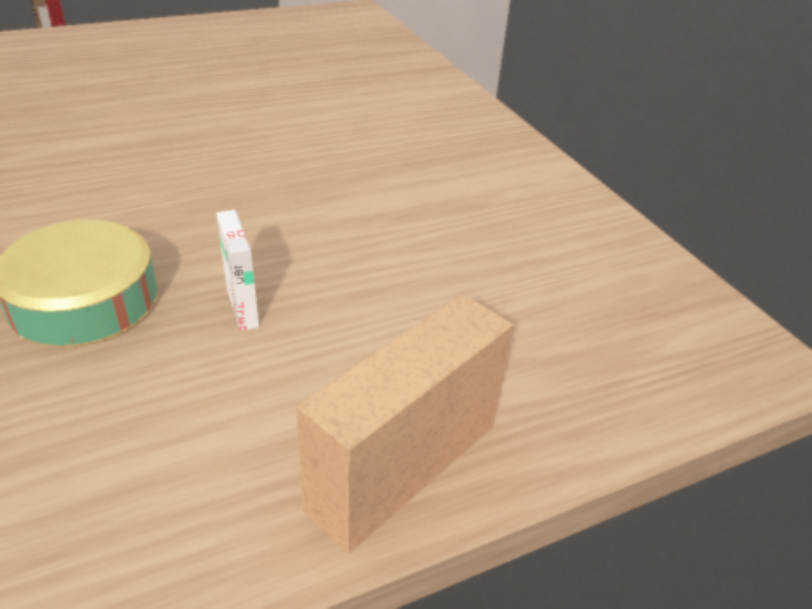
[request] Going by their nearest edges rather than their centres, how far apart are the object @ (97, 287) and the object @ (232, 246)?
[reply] 4.1 cm
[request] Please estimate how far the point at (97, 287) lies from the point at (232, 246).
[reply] 7.8 cm
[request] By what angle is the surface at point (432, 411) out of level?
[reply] 90°
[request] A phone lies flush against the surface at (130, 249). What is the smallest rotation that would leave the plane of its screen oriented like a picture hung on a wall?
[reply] 90°
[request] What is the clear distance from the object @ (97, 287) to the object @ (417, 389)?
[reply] 16.1 cm
